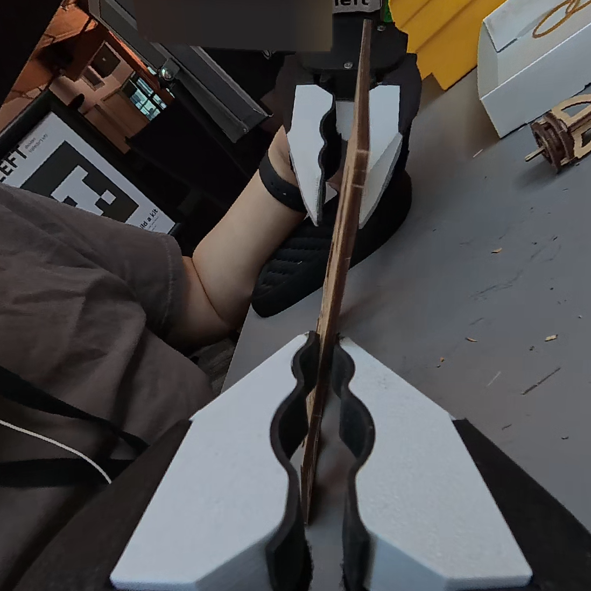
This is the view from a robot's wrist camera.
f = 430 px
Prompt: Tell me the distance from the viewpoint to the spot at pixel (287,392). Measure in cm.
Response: 10.2

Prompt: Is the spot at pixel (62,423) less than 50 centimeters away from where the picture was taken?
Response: Yes

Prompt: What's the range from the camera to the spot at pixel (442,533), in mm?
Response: 63

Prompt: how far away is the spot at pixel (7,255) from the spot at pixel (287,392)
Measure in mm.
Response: 346

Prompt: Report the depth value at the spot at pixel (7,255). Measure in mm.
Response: 365

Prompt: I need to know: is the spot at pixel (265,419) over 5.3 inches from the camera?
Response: No

